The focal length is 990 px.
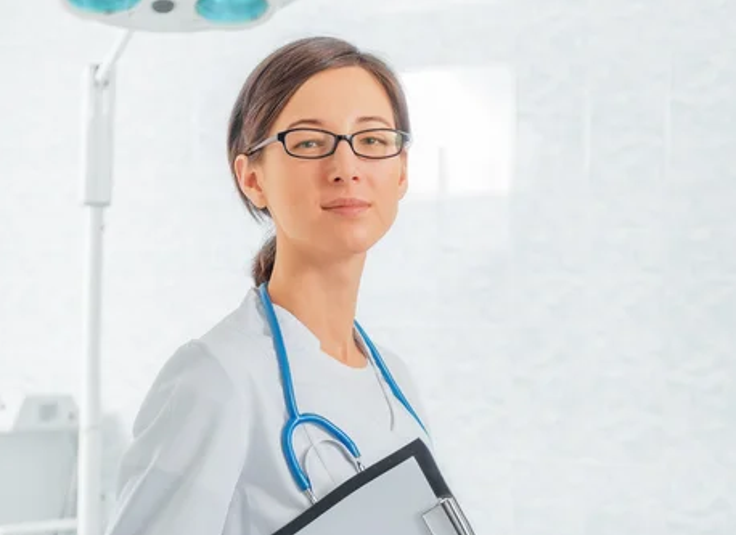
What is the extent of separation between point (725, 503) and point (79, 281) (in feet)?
4.92

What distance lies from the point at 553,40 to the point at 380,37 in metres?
0.37

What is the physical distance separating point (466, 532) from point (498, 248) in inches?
50.6

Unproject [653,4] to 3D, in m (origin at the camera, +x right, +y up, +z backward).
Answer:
(0.56, 0.52, -1.96)

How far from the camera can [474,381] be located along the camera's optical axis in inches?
79.4

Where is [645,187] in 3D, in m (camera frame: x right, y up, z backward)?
(0.54, 0.16, -1.94)

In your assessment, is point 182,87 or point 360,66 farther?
point 182,87

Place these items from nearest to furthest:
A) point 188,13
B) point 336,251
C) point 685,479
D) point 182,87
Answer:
point 336,251 < point 188,13 < point 685,479 < point 182,87

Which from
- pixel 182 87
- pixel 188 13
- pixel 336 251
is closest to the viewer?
pixel 336 251

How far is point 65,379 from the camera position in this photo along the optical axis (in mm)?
2351

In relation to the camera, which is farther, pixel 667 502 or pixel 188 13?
pixel 667 502

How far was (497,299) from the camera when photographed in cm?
201

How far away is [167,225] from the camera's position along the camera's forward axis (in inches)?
89.2

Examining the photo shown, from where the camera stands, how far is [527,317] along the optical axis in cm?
199

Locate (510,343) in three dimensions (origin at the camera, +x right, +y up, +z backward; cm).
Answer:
(29, -15, -200)

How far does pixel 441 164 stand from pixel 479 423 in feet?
1.77

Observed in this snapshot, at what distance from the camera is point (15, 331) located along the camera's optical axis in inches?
94.7

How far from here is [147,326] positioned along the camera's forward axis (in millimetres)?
2265

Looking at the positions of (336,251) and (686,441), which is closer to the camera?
(336,251)

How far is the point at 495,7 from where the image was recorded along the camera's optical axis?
2.04 metres

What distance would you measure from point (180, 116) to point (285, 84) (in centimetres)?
146

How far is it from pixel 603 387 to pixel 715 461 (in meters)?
0.24

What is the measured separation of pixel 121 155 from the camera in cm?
232
